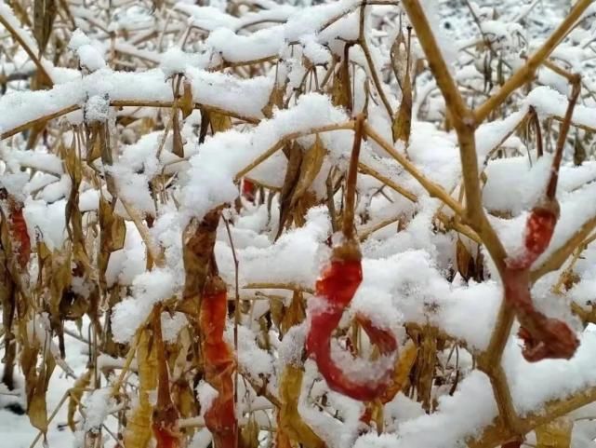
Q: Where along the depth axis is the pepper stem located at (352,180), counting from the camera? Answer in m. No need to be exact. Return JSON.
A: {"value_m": 0.40}
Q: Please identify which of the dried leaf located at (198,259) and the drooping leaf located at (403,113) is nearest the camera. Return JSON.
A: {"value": "dried leaf"}
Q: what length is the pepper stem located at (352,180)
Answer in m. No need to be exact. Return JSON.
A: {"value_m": 0.04}
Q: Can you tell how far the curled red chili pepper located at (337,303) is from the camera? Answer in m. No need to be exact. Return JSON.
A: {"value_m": 0.40}
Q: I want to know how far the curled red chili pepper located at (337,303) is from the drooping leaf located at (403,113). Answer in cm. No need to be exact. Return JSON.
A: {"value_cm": 19}
